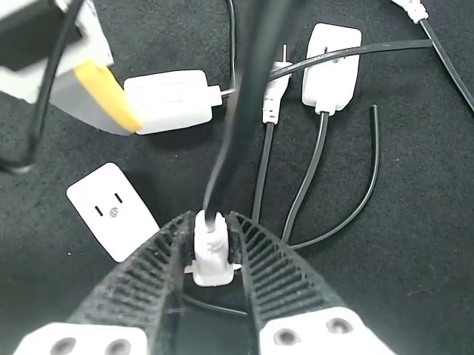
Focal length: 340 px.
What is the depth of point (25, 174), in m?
0.201
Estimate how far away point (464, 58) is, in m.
0.224
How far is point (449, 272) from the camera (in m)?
0.193
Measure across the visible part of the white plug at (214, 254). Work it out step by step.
Real span ≈ 2.8 cm
Opposite edges: (208, 286), (223, 217)
Span in pixels = sqrt((223 - 208)^2 + (286 - 217)^2) = 71 px
